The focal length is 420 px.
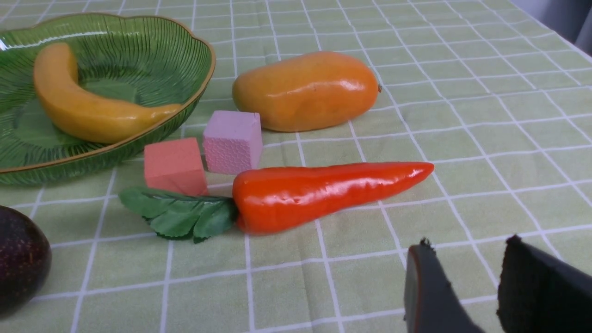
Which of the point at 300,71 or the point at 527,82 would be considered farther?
the point at 527,82

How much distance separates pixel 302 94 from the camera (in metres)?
0.337

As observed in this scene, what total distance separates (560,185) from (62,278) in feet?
1.149

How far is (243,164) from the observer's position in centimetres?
31.5

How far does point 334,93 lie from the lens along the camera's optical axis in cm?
34.1

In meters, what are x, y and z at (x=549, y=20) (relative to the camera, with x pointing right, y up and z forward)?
(0.500, 0.316, 0.862)

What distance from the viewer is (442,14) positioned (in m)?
0.550

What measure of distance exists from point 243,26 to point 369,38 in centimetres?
16.0

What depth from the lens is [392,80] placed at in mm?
430

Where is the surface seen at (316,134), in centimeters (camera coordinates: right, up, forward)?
(1.0, 3.4, 36.2)

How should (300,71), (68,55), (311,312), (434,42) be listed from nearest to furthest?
(311,312)
(300,71)
(68,55)
(434,42)

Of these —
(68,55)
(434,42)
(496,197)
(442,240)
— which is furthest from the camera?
(434,42)

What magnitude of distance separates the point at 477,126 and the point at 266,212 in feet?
0.716

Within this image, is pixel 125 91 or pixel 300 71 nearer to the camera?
pixel 300 71

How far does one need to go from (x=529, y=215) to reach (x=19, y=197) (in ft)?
1.202

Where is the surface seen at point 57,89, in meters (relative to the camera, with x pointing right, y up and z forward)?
(-0.205, 0.070, 0.349)

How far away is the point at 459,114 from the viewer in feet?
1.264

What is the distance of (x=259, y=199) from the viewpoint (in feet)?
0.848

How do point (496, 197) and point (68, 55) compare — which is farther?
point (68, 55)

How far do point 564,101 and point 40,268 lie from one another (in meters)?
0.440

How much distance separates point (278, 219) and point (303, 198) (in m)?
0.021

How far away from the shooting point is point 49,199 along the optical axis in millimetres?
307

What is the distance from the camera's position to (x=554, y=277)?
91mm
